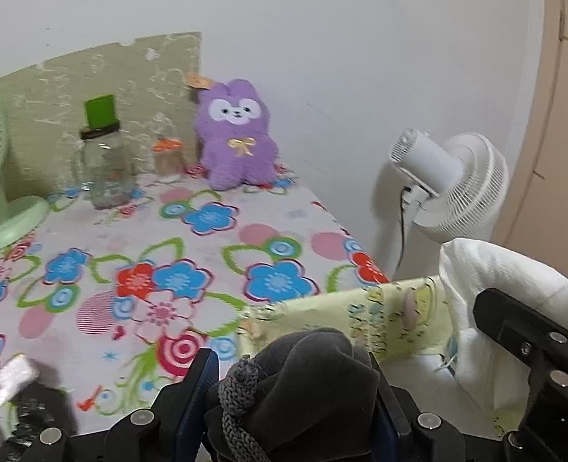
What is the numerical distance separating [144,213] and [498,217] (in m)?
1.18

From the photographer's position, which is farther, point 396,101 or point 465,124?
point 465,124

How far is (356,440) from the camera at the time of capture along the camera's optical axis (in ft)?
0.25

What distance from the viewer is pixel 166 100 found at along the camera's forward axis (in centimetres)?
56.4

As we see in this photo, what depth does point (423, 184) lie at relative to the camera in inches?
26.42

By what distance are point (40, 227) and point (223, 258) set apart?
14.10 inches

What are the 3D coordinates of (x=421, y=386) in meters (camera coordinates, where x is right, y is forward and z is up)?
(0.115, 0.226, -0.125)

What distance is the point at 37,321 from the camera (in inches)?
10.75

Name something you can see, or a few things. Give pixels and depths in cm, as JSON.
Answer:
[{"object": "purple plush bunny", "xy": [235, 138], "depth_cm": 52.4}, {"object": "green-topped lid", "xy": [100, 114], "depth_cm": 41.9}, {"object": "small orange-lidded jar", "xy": [168, 159], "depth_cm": 53.5}, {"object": "knitted cuff", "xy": [306, 404], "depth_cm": 7.6}, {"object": "pale yellow fabric bin", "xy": [384, 320], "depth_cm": 21.1}, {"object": "floral tablecloth", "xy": [174, 243], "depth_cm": 40.4}]

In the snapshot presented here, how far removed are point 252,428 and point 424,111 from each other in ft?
2.85

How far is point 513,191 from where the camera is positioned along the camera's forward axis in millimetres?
951

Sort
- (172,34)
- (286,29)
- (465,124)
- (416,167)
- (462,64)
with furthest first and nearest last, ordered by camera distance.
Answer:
(465,124) > (462,64) > (416,167) > (286,29) > (172,34)

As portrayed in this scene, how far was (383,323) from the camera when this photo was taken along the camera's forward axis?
21.2 centimetres

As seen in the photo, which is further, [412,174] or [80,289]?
[412,174]

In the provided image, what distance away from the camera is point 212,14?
50.2 centimetres

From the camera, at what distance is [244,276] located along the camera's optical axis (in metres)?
0.35

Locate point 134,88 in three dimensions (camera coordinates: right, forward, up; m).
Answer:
(-0.281, 0.526, 0.282)

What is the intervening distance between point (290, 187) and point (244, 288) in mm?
269
